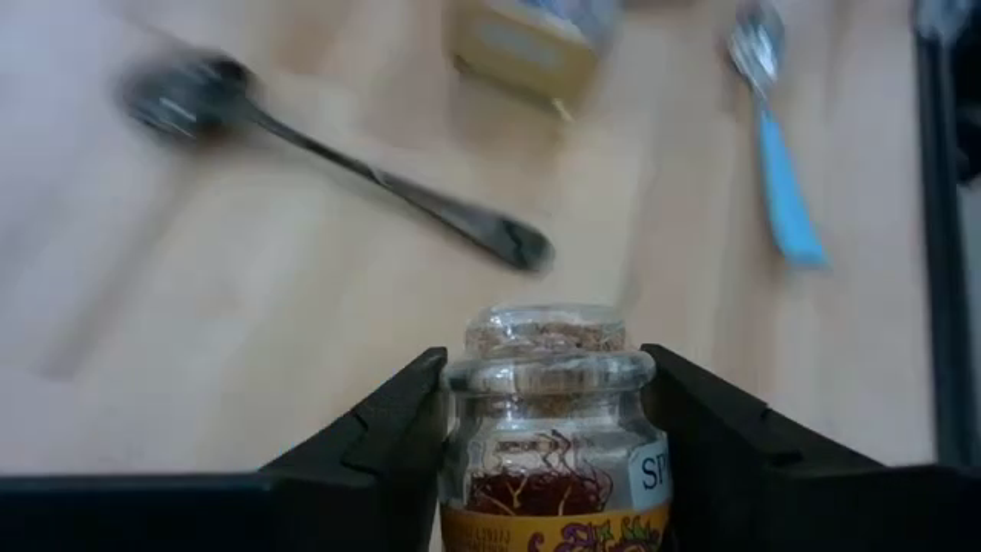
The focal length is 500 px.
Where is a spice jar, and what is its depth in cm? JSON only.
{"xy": [557, 469], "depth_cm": 6.9}
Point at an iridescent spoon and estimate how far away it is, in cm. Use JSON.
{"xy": [186, 97], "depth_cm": 20.5}
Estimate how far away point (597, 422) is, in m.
0.074
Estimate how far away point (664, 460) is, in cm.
7.6
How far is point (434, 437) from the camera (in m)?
0.084
